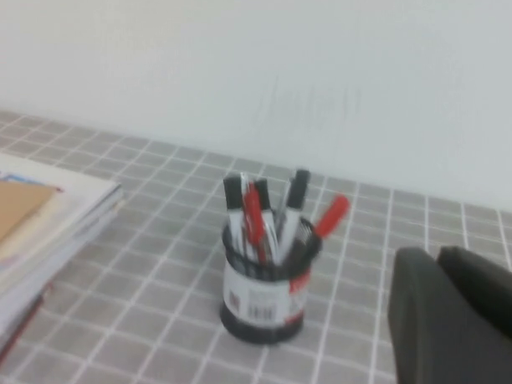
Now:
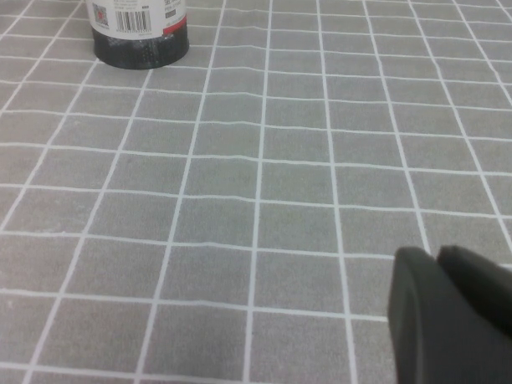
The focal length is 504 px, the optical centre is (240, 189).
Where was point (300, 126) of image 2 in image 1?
out of view
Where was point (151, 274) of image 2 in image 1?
out of view
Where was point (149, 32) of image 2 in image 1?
[272, 320]
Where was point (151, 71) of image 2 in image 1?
[266, 349]
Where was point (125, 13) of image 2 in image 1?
[255, 306]
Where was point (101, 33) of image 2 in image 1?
[231, 311]
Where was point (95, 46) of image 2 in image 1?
[222, 311]
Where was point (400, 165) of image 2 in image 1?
out of view
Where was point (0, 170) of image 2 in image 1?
out of view
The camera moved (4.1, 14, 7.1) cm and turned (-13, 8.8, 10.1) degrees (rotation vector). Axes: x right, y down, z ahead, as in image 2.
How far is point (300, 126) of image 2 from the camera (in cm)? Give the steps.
Same point in image 1: out of view, so can't triangulate
Depth ≈ 37.1 cm
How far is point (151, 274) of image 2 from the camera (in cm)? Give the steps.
Same point in image 1: out of view, so can't triangulate
Depth ≈ 27.0 cm
